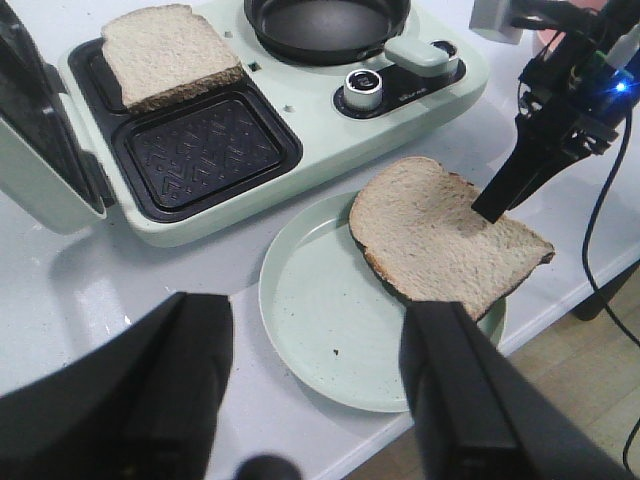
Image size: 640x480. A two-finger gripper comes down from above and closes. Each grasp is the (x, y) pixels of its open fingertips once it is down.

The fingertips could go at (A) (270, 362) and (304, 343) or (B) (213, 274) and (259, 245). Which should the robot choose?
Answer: A

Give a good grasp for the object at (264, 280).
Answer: [[268, 360], [301, 336]]

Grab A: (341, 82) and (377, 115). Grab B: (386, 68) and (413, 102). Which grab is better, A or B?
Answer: A

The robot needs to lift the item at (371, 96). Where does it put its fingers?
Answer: [[341, 74], [381, 121]]

